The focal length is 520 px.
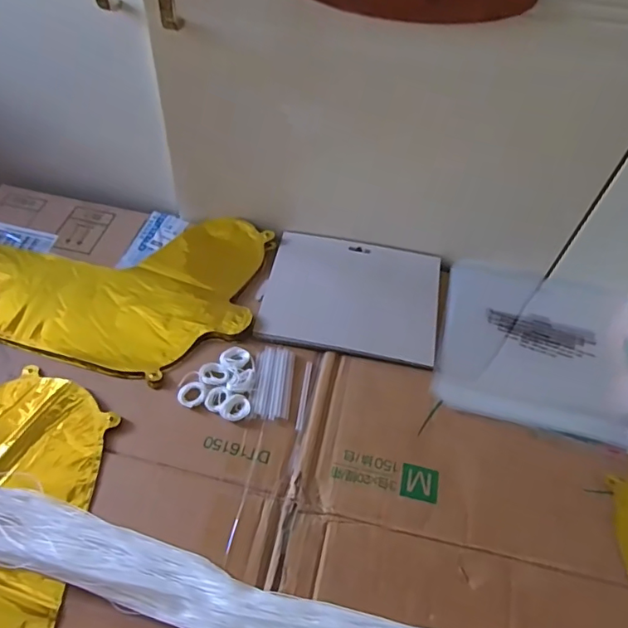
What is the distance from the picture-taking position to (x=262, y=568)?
412 mm

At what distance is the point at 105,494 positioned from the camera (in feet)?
1.428

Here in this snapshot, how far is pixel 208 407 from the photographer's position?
49.8 cm

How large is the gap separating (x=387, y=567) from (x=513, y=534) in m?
0.118

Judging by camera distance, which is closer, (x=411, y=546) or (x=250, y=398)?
(x=411, y=546)

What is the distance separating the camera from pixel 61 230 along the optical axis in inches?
25.64

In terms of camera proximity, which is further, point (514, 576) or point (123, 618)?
point (514, 576)

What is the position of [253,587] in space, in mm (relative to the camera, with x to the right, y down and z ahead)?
(-51, 222, 392)

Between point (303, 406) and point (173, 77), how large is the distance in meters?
0.371

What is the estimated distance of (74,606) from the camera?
37.5cm

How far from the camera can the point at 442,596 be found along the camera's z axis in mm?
412

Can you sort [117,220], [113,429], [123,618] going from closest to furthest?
1. [123,618]
2. [113,429]
3. [117,220]

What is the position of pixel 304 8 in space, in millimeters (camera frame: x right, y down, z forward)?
(-15, -300, 573)

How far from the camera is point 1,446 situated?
0.450 m

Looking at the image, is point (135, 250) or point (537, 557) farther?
point (135, 250)

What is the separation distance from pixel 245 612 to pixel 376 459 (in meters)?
0.181

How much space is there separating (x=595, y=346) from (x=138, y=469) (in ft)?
1.662

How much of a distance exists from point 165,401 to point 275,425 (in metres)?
0.112

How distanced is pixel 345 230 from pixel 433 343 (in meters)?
0.216

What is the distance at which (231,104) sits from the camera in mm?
624

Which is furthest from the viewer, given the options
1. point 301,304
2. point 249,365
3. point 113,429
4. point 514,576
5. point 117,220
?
point 117,220

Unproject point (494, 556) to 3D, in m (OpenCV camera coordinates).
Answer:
(0.152, 0.210, 0.436)

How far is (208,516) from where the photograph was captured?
16.96 inches
